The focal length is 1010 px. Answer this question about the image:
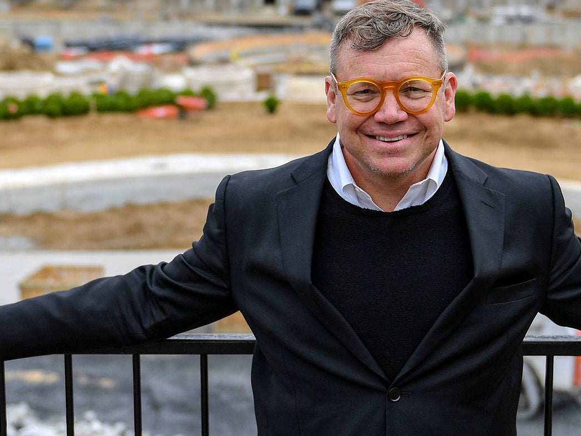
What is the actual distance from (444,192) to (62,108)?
27.9 metres

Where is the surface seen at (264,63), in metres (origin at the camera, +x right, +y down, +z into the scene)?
(-1.08, -6.39, 41.62)

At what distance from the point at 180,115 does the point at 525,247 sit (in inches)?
1090

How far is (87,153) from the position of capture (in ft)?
85.4

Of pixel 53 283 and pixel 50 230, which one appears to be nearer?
pixel 53 283

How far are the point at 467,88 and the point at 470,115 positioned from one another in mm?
3148

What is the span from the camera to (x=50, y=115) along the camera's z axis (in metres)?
29.7

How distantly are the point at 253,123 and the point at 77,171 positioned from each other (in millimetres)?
7338

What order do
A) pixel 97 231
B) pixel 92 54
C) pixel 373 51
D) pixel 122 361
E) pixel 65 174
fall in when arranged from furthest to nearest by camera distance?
pixel 92 54, pixel 65 174, pixel 97 231, pixel 122 361, pixel 373 51

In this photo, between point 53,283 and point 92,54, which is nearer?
point 53,283

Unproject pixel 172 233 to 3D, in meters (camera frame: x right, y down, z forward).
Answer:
(-2.17, 0.27, 18.80)

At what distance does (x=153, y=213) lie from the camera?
65.9 feet

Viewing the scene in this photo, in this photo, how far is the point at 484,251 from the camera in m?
3.01

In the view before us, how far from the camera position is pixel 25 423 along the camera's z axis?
12.1 meters

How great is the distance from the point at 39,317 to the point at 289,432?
3.00 ft

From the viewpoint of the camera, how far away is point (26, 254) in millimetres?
16731

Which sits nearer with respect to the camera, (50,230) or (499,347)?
(499,347)

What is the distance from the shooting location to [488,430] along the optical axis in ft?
10.0

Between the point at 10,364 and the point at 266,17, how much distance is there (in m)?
43.2

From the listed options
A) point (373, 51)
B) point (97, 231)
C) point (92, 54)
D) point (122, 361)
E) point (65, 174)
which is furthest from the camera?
point (92, 54)

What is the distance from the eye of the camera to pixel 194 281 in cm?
332

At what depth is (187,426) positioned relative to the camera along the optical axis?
1224 centimetres

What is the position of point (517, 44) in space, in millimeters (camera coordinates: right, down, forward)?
(10771, -8192, 47368)
